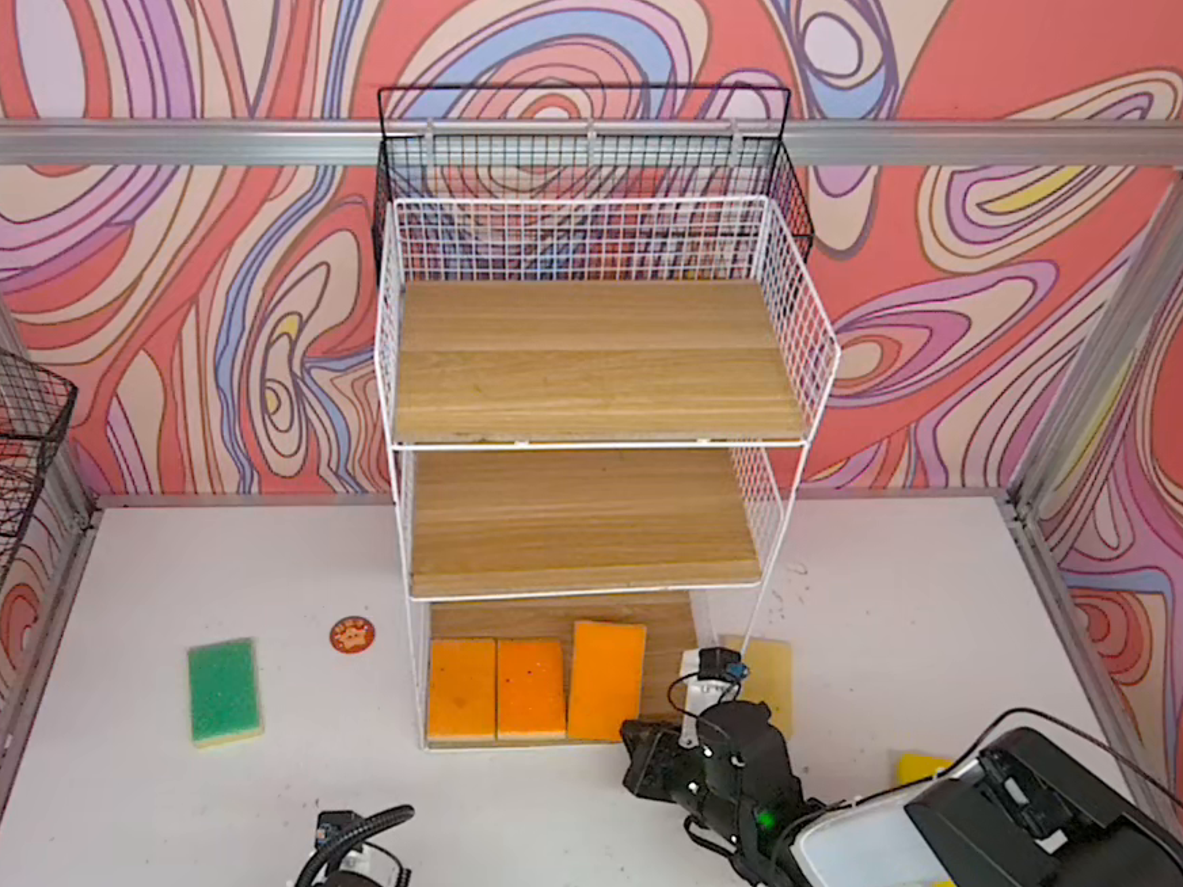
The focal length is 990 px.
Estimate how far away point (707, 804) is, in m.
0.831
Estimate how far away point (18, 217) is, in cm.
98.4
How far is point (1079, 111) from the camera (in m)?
0.934
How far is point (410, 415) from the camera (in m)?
0.714
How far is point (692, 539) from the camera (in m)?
0.859
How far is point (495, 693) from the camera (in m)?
1.014
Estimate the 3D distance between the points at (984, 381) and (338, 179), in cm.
76.8
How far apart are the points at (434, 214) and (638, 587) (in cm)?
45.6
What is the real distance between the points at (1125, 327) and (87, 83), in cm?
108.4
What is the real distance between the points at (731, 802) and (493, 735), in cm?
28.8
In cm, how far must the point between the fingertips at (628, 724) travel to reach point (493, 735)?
13.5
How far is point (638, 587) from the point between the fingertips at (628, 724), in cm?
20.1
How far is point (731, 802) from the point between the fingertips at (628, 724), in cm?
21.1
